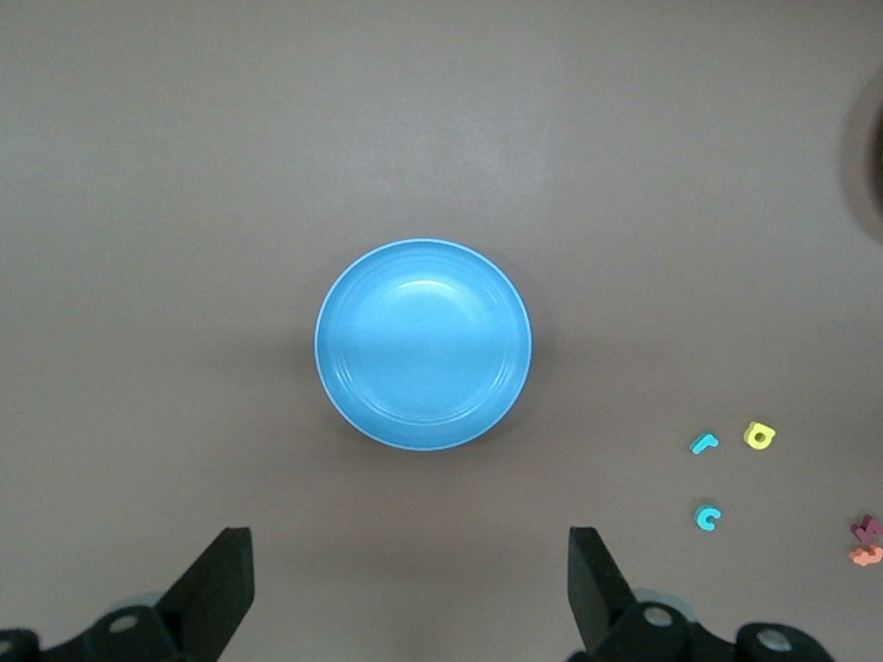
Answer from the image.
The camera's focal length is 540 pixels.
**Question:** How far would the fingers have to move in a straight line to touch the blue plate at <424, 327>? Reply in plain English.
**Answer:** The blue plate at <424, 327> sits 349 mm from the gripper's fingertips.

